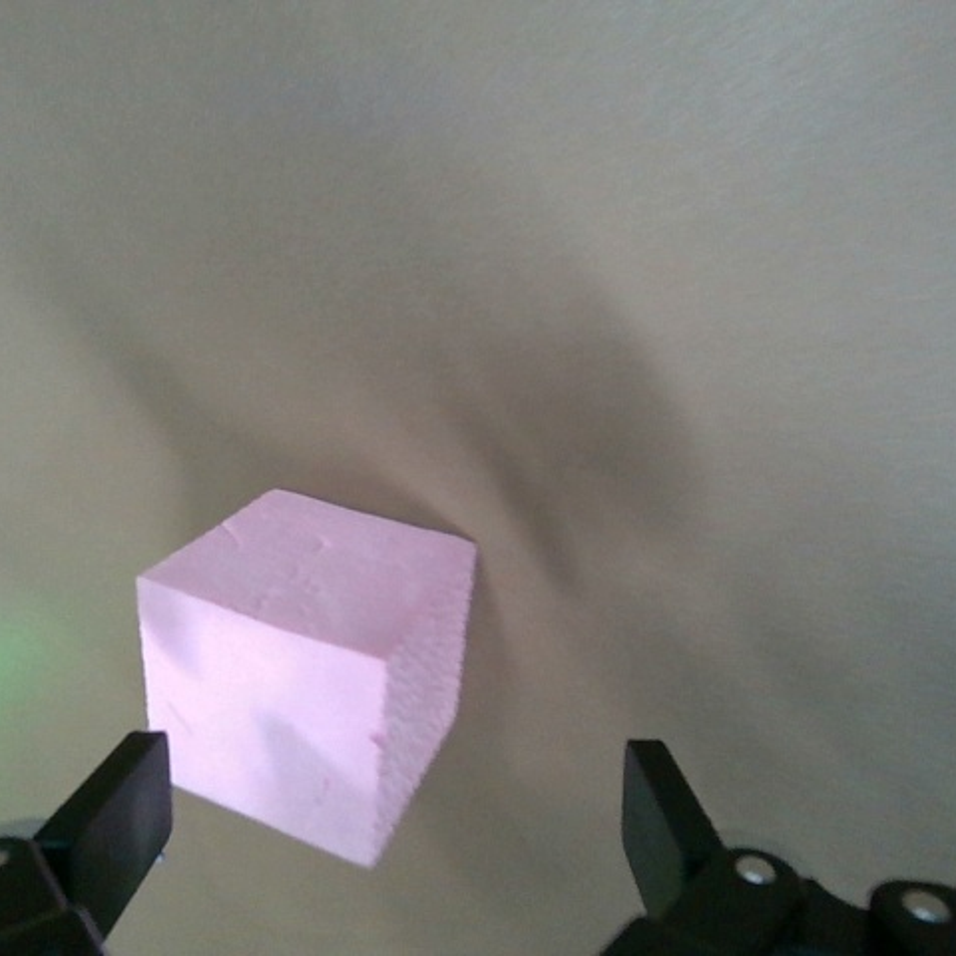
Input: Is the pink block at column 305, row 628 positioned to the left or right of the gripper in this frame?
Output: Left
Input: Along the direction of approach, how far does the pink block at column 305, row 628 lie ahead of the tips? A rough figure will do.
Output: ~7mm
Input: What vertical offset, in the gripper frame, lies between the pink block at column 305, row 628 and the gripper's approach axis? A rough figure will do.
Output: 31mm up
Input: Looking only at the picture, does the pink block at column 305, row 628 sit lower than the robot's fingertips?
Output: No
